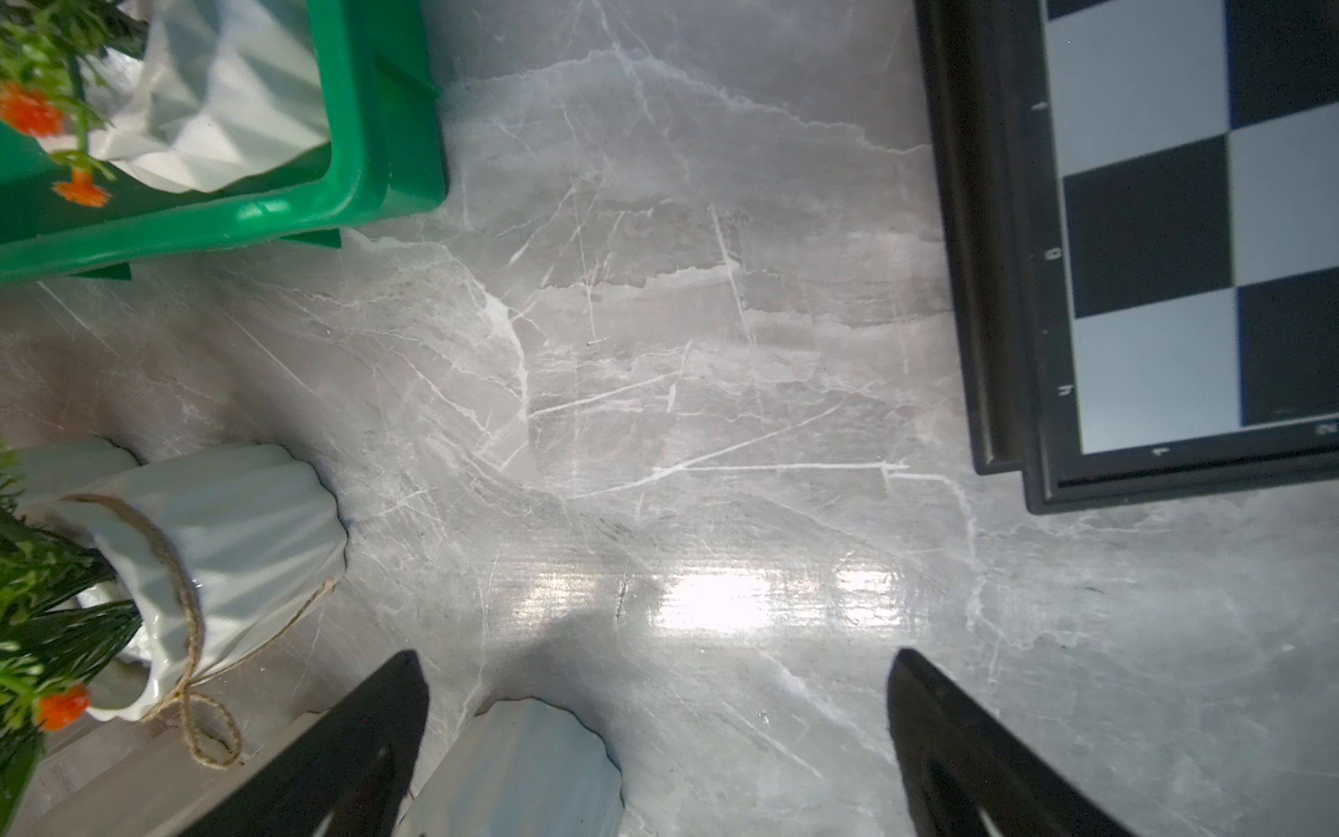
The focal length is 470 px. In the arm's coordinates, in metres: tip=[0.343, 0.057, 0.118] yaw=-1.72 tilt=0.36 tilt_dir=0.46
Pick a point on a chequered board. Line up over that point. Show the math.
Chequered board: at (1159, 216)
Going straight down, the gripper lands at: (713, 494)
Offset right in the image ~ 0.116 m
Offset up in the image ~ 0.093 m
Image right, in the arm's axes = (cos(yaw), sin(yaw)) = (cos(-1.72), sin(-1.72)) = (-0.149, -0.989)
Image up, in the arm's axes = (-sin(yaw), cos(yaw)) = (0.989, -0.149)
Move = offset right * image right + offset up * image up = 0.116 * (-0.149, -0.989) + 0.093 * (0.989, -0.149) = (0.075, -0.129) m
Target = tip + move = (0.343, 0.057) + (0.075, -0.129) = (0.418, -0.072) m
Distance to move = sqrt(0.075**2 + (-0.129)**2) = 0.149 m
Already lined up (within 0.02 m)? 0.149 >= 0.02, so no
